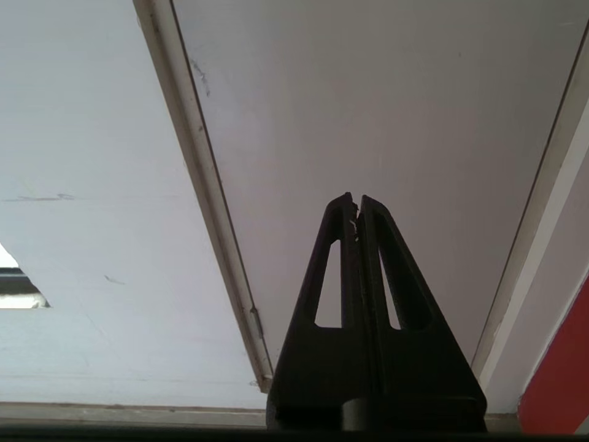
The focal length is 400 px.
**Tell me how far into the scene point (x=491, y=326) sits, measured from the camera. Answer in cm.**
Approximately 83.8 centimetres.

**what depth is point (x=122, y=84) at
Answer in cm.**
Approximately 55.1 centimetres.

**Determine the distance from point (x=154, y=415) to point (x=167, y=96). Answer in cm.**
Approximately 99.1 centimetres.

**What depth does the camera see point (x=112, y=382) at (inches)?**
Approximately 43.4 inches.

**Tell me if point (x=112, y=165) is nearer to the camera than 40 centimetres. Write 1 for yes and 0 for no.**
0

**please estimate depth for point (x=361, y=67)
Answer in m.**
Approximately 0.526 metres.

